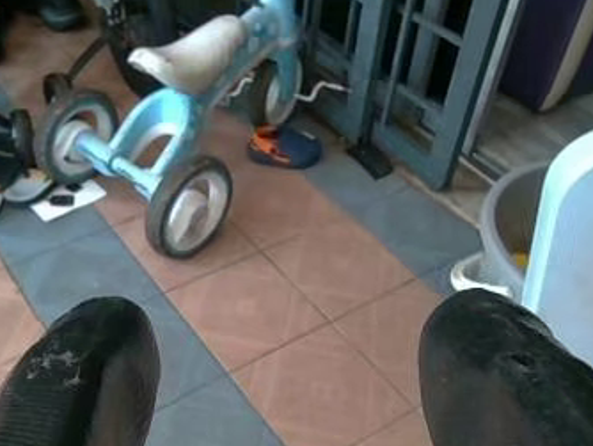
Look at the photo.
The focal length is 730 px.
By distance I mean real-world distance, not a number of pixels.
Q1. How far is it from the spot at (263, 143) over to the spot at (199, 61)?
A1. About 9.9 inches, straight-line.

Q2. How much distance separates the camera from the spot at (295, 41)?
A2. Approximately 54.1 inches.

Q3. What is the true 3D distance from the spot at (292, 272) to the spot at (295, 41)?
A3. The distance is about 17.7 inches.

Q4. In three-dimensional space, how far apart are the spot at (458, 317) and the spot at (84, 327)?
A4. Estimated: 1.8 inches.

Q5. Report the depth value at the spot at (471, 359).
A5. Close to 3.2 inches.

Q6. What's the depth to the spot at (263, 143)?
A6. 55.1 inches from the camera.

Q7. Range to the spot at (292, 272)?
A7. It's roughly 47.3 inches from the lens.

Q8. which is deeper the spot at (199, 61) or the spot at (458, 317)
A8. The spot at (199, 61) is deeper.

